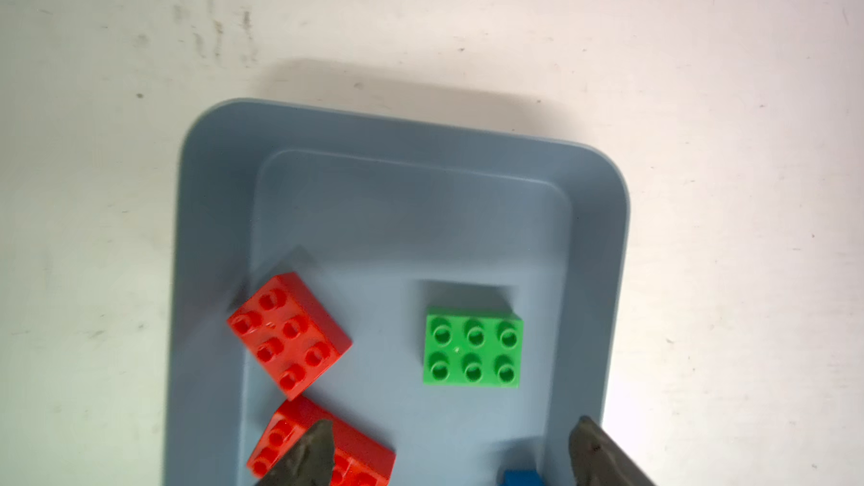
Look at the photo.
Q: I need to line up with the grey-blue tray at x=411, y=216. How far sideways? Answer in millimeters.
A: Something like 24 millimeters left.
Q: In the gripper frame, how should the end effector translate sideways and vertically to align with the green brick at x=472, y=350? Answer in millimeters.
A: You'd move 8 millimeters right and 25 millimeters down.
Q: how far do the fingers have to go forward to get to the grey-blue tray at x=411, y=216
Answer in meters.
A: 0.101 meters along the approach axis.
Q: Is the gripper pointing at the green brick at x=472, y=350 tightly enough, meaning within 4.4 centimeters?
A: yes
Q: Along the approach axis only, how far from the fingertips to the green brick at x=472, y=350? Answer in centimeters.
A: Approximately 5.9 centimeters.
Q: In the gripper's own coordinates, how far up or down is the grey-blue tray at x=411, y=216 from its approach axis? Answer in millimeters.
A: Move the gripper 25 millimeters up.
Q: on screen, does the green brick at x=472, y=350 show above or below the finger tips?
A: The green brick at x=472, y=350 appears above the finger tips in the photo.
